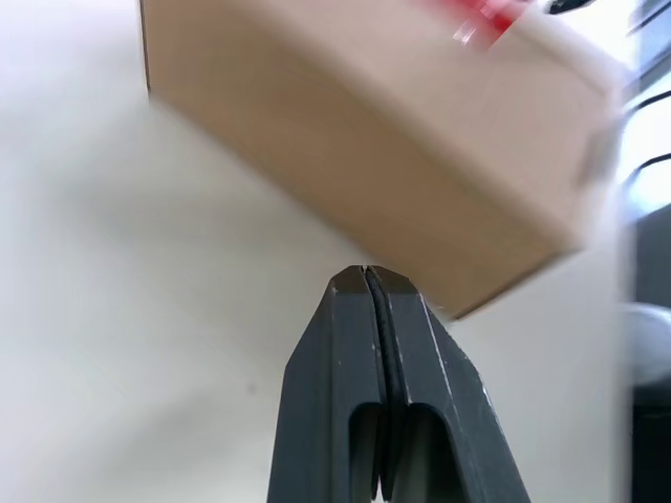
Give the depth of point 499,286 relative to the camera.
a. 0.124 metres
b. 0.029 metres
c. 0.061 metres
a
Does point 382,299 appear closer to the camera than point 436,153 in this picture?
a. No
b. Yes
b
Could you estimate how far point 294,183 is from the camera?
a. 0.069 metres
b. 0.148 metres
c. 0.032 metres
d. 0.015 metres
b
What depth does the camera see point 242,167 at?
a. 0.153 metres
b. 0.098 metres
a
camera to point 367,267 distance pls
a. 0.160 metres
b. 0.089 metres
b
